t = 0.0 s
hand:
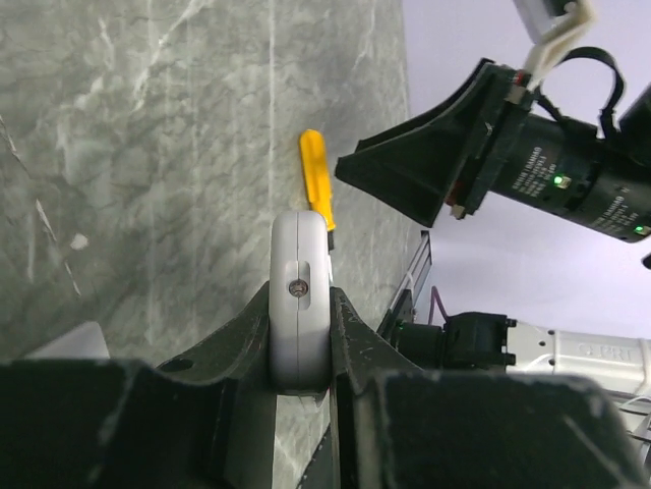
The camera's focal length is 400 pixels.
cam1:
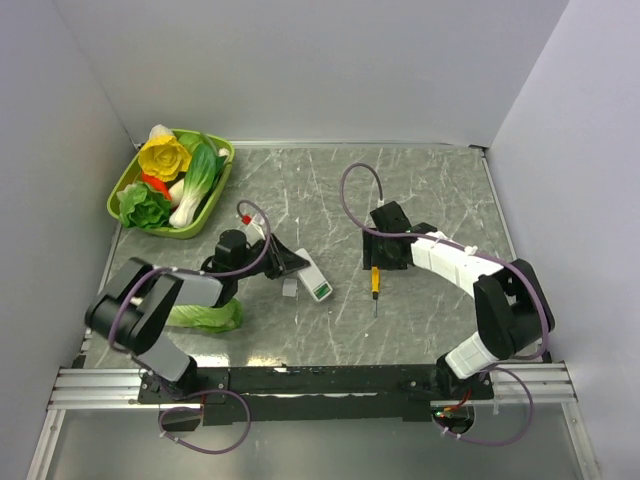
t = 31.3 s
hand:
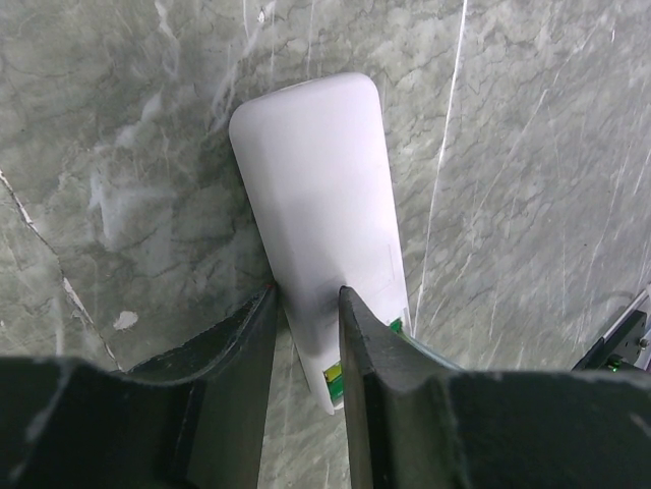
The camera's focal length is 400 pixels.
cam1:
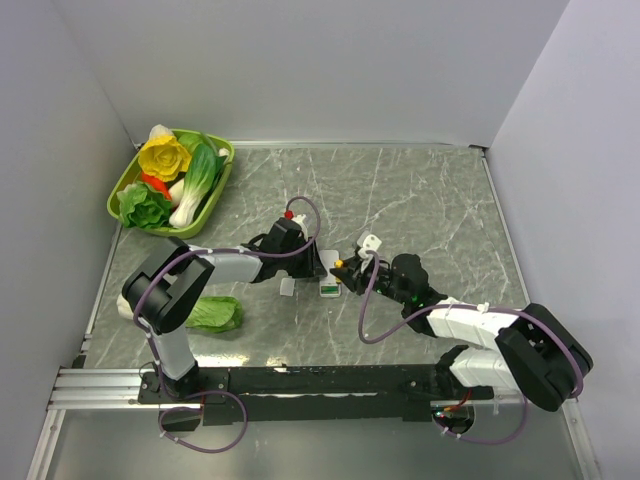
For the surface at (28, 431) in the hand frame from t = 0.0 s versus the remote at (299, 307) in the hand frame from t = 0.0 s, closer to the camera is the surface at (28, 431) in the hand frame from t = 0.0 s.
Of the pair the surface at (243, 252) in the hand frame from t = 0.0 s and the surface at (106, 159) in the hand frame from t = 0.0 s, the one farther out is the surface at (243, 252) in the hand frame from t = 0.0 s.
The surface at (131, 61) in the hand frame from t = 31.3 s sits 11 cm from the camera.
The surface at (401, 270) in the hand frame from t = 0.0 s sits 61 cm from the camera.
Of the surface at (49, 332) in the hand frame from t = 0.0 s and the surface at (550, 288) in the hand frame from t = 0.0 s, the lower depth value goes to the surface at (49, 332) in the hand frame from t = 0.0 s.
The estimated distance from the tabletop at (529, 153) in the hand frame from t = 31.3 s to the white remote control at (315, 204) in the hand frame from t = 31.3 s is 17 cm.
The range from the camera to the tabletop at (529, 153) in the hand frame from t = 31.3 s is 24 cm.
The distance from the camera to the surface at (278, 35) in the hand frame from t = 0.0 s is 29 cm.
